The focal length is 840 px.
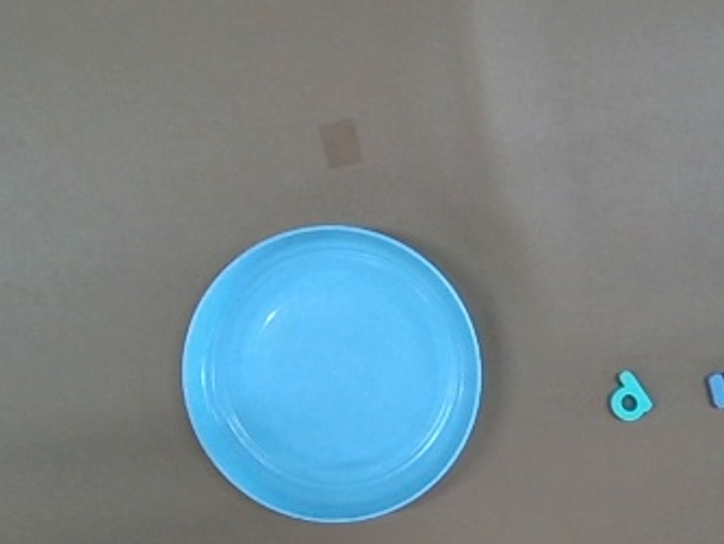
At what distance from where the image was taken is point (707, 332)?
0.549 meters

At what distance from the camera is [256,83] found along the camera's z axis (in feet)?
1.898

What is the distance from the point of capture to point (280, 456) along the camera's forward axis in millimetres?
578

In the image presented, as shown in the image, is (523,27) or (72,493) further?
(72,493)

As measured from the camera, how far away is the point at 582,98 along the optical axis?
554 mm

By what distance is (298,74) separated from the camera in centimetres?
57.5

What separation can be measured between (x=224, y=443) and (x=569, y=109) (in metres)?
0.322

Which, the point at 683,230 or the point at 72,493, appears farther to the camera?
the point at 72,493

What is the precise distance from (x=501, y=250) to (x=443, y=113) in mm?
99

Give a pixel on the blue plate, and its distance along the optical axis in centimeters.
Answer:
(334,369), 57.4 centimeters

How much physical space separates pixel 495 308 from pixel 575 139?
125 mm

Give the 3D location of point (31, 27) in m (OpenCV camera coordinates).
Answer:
(-0.219, -0.162, 0.595)

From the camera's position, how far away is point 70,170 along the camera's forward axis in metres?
0.595

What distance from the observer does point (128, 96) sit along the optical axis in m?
0.589

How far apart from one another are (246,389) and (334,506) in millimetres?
100

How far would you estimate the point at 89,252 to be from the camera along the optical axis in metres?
0.595

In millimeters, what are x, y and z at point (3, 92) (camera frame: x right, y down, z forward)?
(-239, -120, 598)
